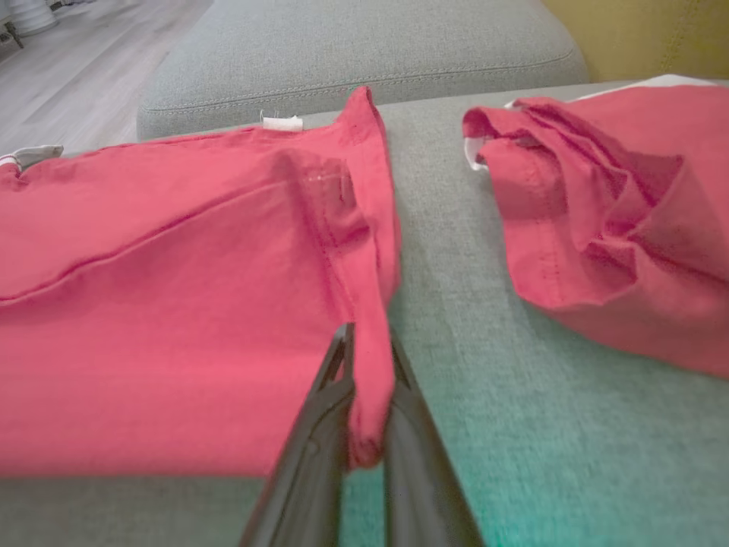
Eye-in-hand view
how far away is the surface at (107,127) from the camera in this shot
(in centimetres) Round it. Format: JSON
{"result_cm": 124}
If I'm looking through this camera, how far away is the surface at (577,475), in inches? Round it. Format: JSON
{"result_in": 4}
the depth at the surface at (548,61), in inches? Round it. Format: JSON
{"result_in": 17}
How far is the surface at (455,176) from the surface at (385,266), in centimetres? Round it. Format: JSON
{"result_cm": 9}
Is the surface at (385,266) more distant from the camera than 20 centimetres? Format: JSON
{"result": false}
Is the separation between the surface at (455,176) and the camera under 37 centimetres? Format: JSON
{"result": true}
